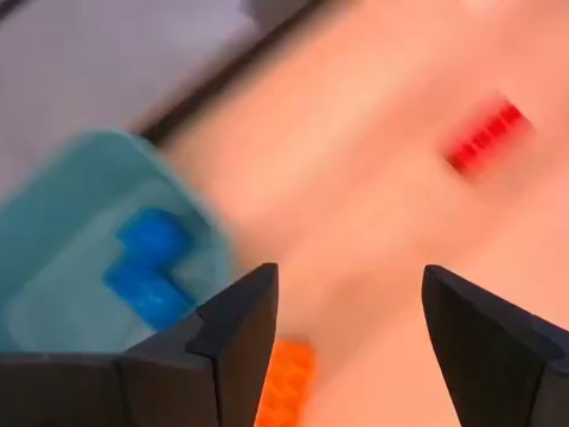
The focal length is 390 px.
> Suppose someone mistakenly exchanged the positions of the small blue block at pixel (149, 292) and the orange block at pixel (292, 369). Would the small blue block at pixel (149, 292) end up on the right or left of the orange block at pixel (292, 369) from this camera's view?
right
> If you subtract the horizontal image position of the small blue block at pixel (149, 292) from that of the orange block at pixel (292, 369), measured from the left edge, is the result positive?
yes
